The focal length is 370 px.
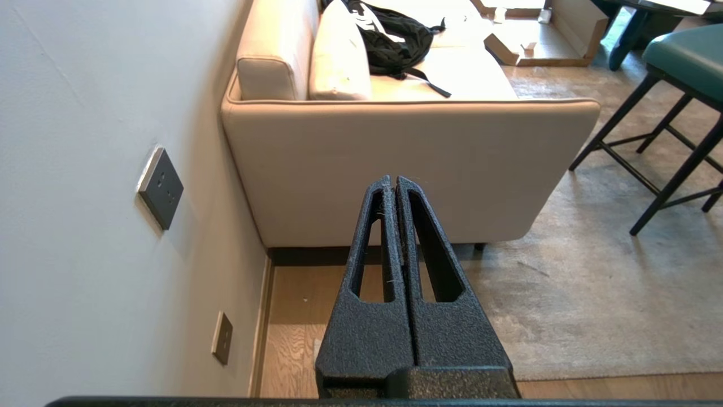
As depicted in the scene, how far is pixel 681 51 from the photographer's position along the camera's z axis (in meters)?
1.106

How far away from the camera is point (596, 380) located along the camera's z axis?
42.24 inches

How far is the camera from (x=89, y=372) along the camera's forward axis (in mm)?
363

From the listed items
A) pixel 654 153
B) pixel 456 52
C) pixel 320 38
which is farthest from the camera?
pixel 654 153

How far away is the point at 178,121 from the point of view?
0.571m

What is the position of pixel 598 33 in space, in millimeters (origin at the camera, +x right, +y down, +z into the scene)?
(1349, -1014, 2090)

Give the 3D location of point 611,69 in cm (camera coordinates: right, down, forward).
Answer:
(147.2, -83.1, 216.2)

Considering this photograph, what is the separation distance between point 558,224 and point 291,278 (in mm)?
1028

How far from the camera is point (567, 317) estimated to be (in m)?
1.186

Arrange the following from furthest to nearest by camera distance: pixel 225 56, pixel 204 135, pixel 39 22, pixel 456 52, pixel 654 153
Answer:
pixel 654 153 > pixel 456 52 > pixel 225 56 > pixel 204 135 > pixel 39 22

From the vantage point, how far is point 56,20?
325 mm

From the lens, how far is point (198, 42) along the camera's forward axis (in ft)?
2.140

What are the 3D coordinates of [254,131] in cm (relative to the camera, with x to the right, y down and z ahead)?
(-23.1, -16.8, 78.8)

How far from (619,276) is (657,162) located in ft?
2.371

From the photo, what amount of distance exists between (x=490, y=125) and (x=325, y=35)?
53.0 cm

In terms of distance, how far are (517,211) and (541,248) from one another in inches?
14.68

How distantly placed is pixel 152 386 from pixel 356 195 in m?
0.616

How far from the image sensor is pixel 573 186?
61.15 inches

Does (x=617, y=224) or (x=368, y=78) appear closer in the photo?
(x=368, y=78)

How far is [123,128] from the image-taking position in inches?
16.69

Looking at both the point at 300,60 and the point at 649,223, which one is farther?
the point at 649,223

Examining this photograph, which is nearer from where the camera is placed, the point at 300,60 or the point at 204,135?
the point at 204,135

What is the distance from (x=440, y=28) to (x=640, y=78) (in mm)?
1393
